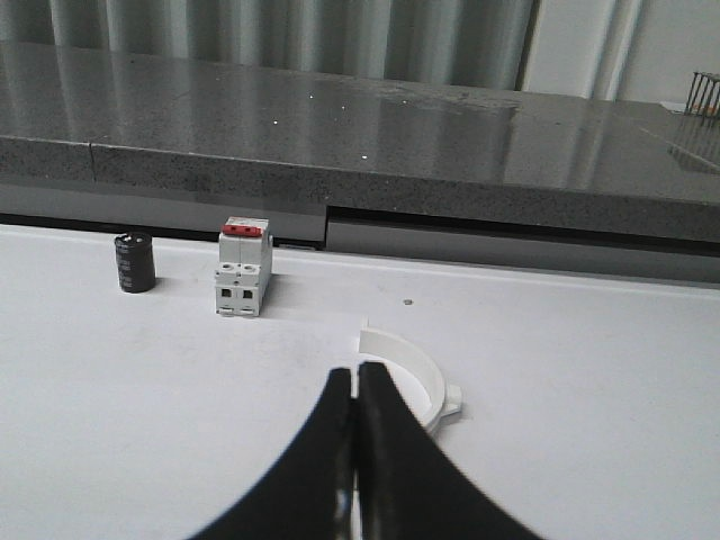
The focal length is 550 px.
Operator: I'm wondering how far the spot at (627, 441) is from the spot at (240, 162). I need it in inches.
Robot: ~15.7 inches
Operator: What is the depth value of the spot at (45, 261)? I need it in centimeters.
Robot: It's roughly 52.8 centimeters from the lens.
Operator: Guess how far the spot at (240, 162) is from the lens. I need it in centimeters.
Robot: Around 53.9 centimeters.
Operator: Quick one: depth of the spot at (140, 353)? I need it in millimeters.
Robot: 416 millimeters, roughly.
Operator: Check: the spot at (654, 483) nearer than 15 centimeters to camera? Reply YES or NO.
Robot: NO
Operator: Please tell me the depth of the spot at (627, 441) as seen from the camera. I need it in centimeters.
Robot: 37.5 centimeters.
